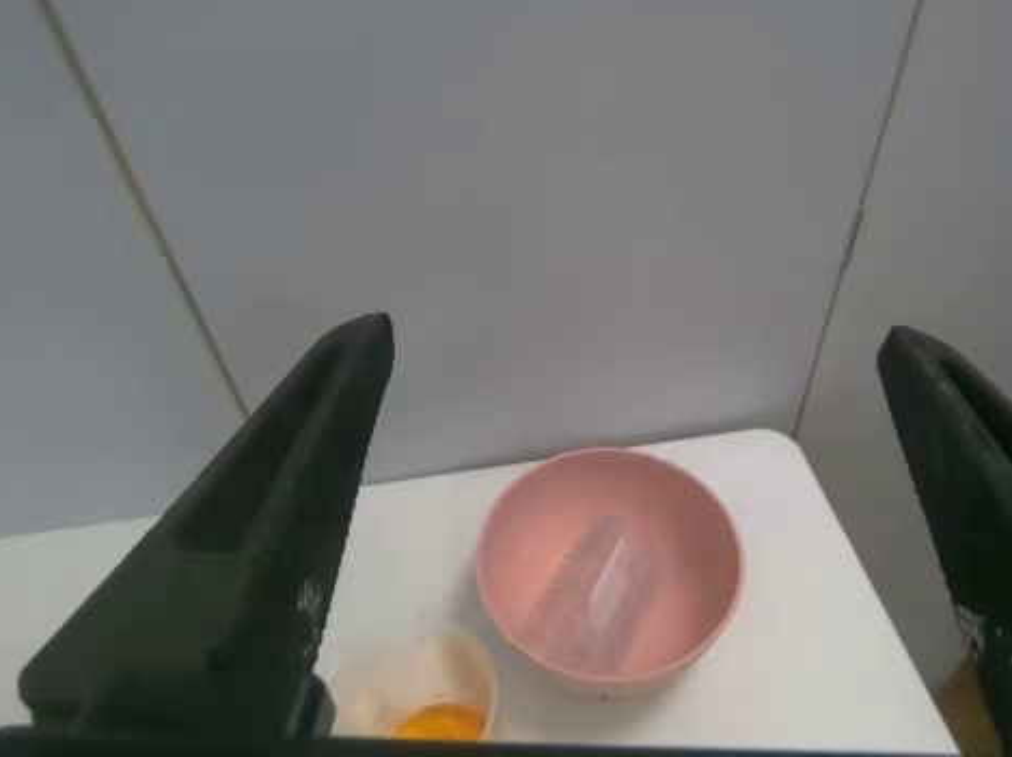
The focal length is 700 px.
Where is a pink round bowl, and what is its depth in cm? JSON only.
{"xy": [596, 486], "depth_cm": 44.0}
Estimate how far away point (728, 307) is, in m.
0.47
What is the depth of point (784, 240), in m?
0.44
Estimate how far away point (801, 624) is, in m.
0.42
